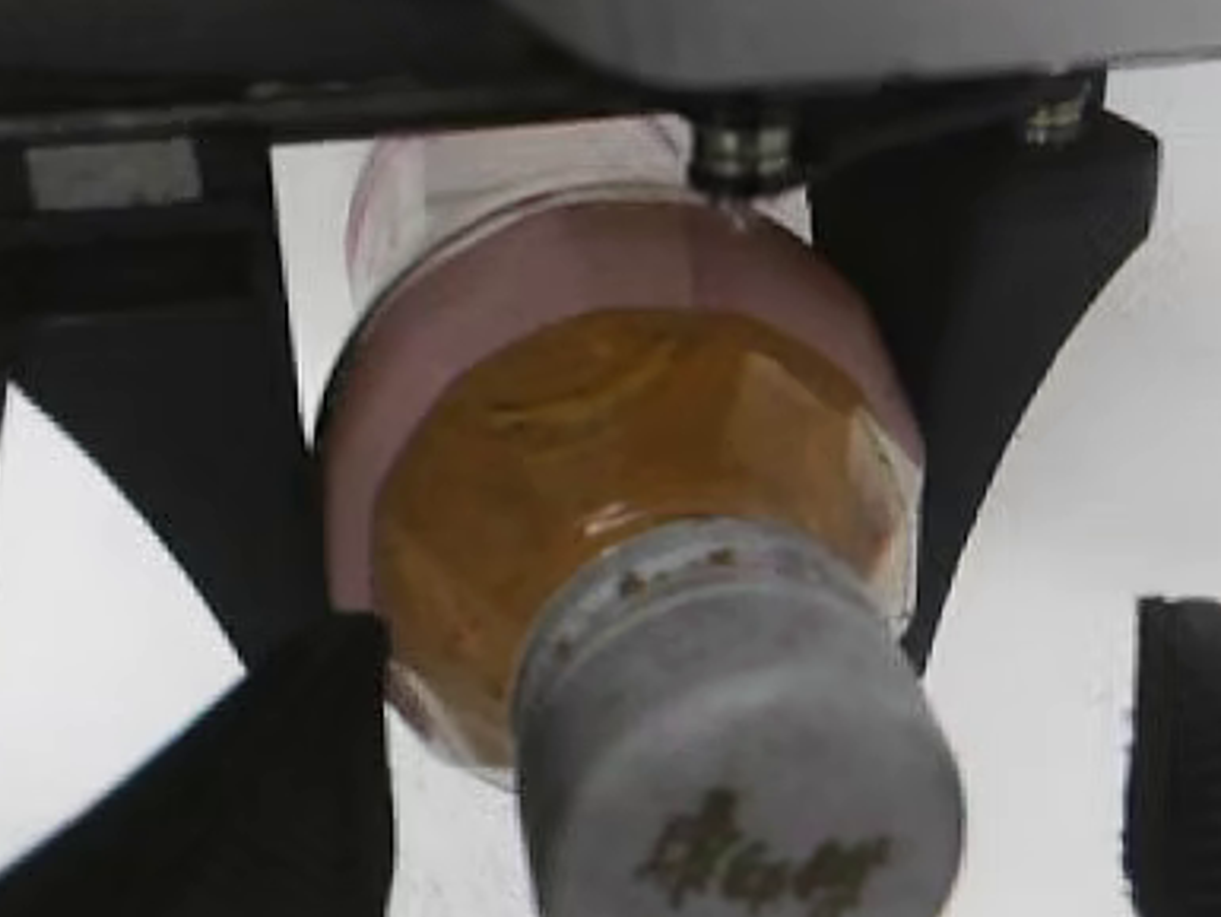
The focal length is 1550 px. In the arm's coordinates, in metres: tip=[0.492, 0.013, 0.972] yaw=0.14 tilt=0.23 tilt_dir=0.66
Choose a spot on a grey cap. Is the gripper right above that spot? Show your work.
Grey cap: pixel (740, 794)
Where the gripper would land: (772, 732)
Offset right in the picture ≈ -0.008 m
Offset up in the picture ≈ 0.009 m (measured in the arm's xy plane; from this camera angle, the point appears below the landing spot)
Picture right, in the arm's axes = (cos(yaw), sin(yaw)) = (cos(0.14), sin(0.14)) = (0.990, 0.140)
Picture up, in the arm's axes = (-sin(yaw), cos(yaw)) = (-0.140, 0.990)
Move = offset right · picture right + offset up · picture up = -0.008 · (0.990, 0.140) + 0.009 · (-0.140, 0.990) = (-0.009, 0.008) m
Goal = tip + move = (0.492, 0.013) + (-0.009, 0.008) = (0.483, 0.021) m
Distance to move = √((-0.009)² + 0.008²) = 0.012 m
Lined up (within 0.02 m)? 0.012 < 0.02, so yes
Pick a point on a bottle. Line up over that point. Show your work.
Bottle: pixel (623, 445)
Where the gripper would land: (772, 732)
Offset right in the picture ≈ -0.009 m
Offset up in the picture ≈ 0.019 m
Picture right, in the arm's axes = (cos(yaw), sin(yaw)) = (cos(0.14), sin(0.14)) = (0.990, 0.140)
Picture up, in the arm's axes = (-sin(yaw), cos(yaw)) = (-0.140, 0.990)
Move = offset right · picture right + offset up · picture up = -0.009 · (0.990, 0.140) + 0.019 · (-0.140, 0.990) = (-0.012, 0.018) m
Goal = tip + move = (0.492, 0.013) + (-0.012, 0.018) = (0.480, 0.031) m
Distance to move = √((-0.012)² + 0.018²) = 0.022 m
Lined up already (within 0.02 m)? 0.022 ≥ 0.02, so no
